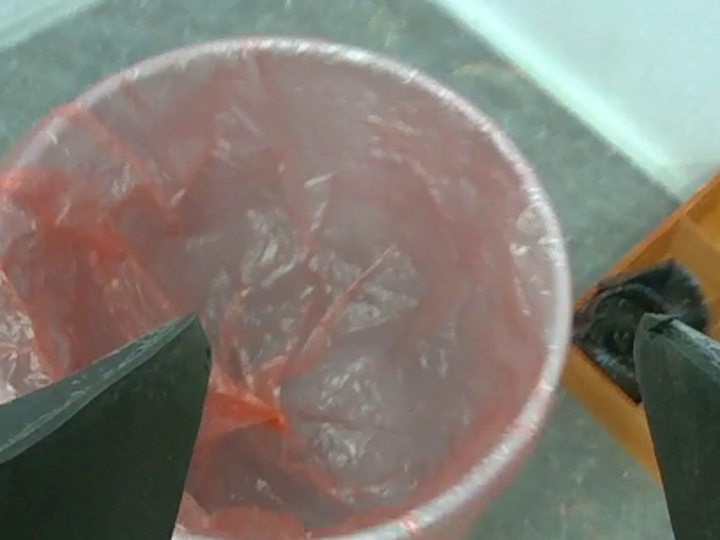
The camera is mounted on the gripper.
**Question:** Is the surface at (386, 530) nearer to the point the photo was taken from than the surface at (388, 298)?
**Answer:** Yes.

**Question:** depth from camera for the surface at (443, 241)
(in cm)
**Answer:** It's about 42.9 centimeters away.

**Question:** What depth does the camera see the surface at (172, 20) at in cm?
**Answer:** 73.6 centimeters, roughly.

**Question:** How far back from the lens is the surface at (616, 381) in cm?
**Answer:** I'd estimate 54.5 centimeters.

